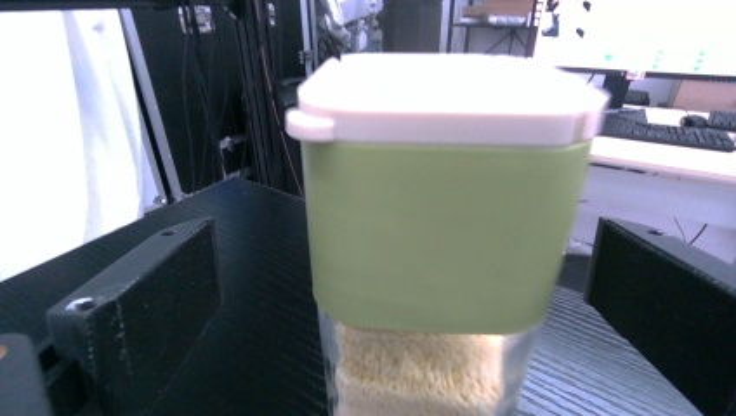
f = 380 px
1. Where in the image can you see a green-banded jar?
[438, 234]
